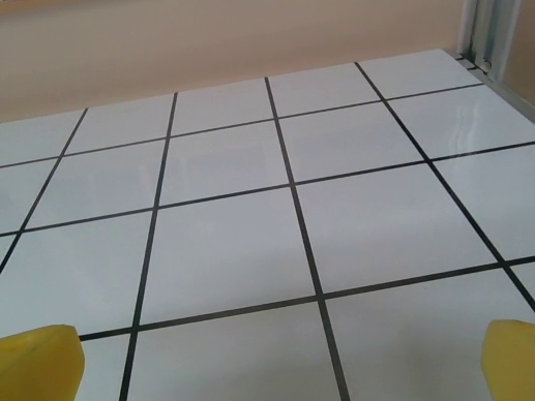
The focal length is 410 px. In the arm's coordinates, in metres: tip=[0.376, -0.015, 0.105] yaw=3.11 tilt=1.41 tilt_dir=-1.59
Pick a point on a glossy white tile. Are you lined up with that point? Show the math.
Glossy white tile: pixel (248, 375)
Where the gripper would land, going straight down: below the picture
Gap right in the picture ~ -0.027 m
Gap up in the picture ~ 0.048 m
Picture right, in the arm's axes = (cos(yaw), sin(yaw)) = (cos(3.11), sin(3.11)) = (-1.000, 0.032)
Picture up, in the arm's axes = (-sin(yaw), cos(yaw)) = (-0.032, -1.000)
Move = gap right * picture right + gap up * picture up = -0.027 * (-1.000, 0.032) + 0.048 * (-0.032, -1.000) = (0.025, -0.049) m
Goal = tip + move = (0.376, -0.015) + (0.025, -0.049) = (0.401, -0.064) m
Distance to move = sqrt(0.025**2 + (-0.049)**2) = 0.055 m
Lined up (within 0.02 m)? 0.055 >= 0.02, so no
